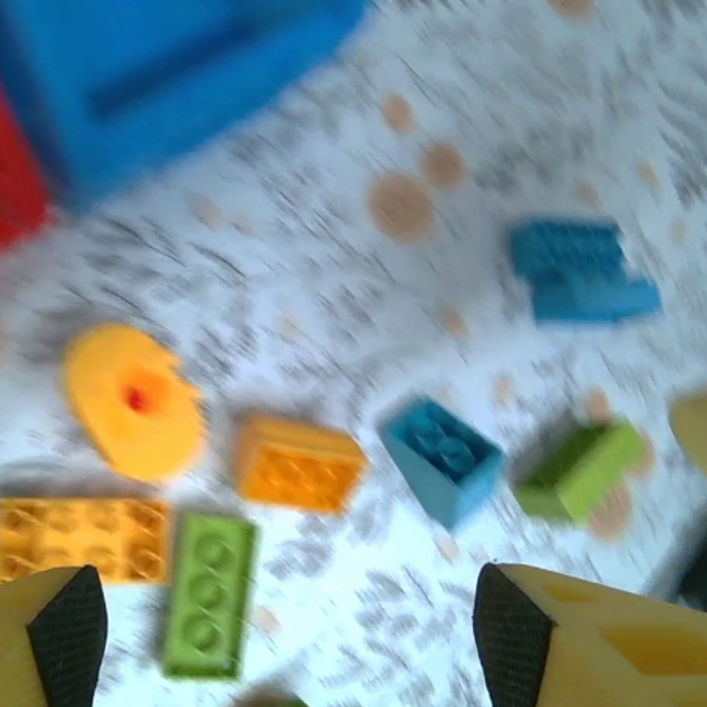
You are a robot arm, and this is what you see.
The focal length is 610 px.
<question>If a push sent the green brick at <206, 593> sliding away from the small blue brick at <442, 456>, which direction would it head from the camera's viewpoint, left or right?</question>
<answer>left</answer>
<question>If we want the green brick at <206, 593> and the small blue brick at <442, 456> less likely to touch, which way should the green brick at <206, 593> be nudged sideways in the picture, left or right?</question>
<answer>left</answer>
